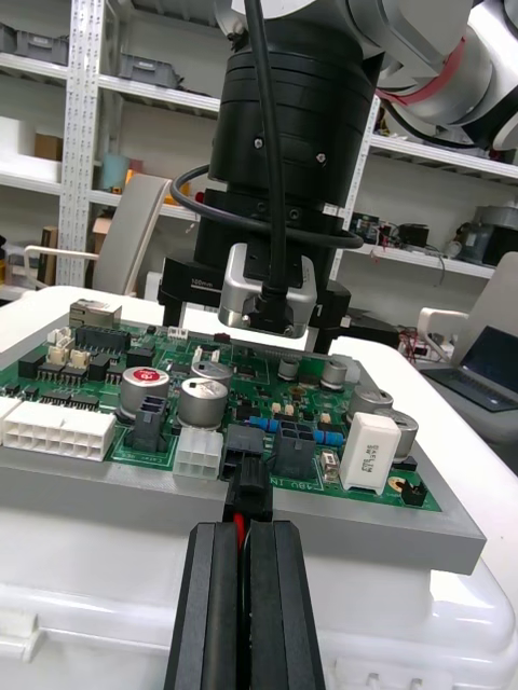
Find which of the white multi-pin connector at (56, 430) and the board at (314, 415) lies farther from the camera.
board
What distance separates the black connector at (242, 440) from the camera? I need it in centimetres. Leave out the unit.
13.9
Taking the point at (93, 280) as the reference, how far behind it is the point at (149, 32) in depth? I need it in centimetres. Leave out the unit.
122.7
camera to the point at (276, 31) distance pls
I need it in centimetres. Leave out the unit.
20.1
